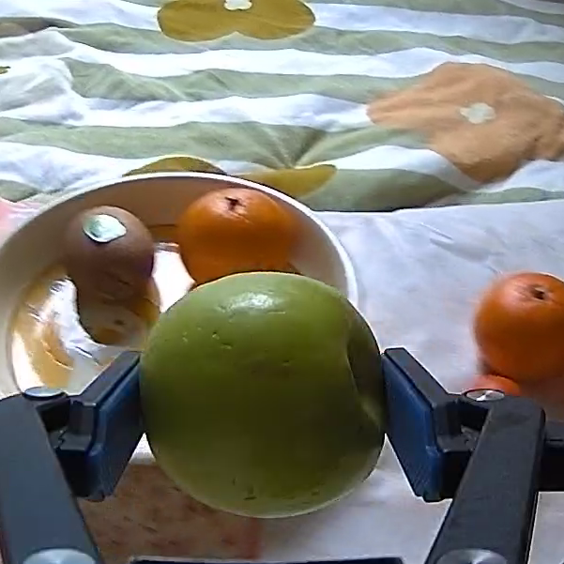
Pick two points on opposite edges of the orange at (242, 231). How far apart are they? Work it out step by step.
Actual size ~ 6.5 cm
Edge pixels: (175, 241), (296, 224)
Size in the image = sqrt((296 - 175)**2 + (241 - 224)**2) = 122 px
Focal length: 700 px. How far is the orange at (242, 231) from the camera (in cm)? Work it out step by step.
Depth = focal length * actual size / size in the image = 700 * 6.5 / 122 = 37.3 cm
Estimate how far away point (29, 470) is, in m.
0.08
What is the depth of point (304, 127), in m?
0.90
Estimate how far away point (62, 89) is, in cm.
96.8
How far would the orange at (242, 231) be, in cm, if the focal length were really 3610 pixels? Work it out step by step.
Depth = focal length * actual size / size in the image = 3610 * 6.5 / 122 = 192.3 cm
